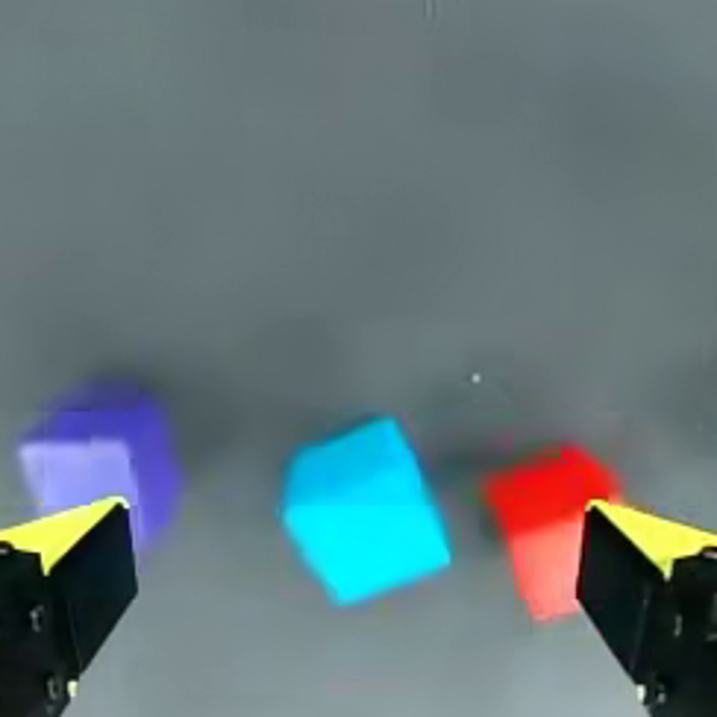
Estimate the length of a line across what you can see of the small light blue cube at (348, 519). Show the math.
True span ≈ 3.2 cm
Edges: (294, 541), (428, 487)
Span in pixels = sqrt((428 - 294)^2 + (541 - 487)^2) = 144 px
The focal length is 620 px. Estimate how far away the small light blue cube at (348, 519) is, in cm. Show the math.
Distance = focal length * true span / span in pixels = 620 * 3.2 / 144 = 13.8 cm
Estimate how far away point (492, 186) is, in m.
0.147
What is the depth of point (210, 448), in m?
0.159
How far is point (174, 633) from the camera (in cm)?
17.2
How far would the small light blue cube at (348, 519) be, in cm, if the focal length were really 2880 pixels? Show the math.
Distance = focal length * true span / span in pixels = 2880 * 3.2 / 144 = 64.0 cm
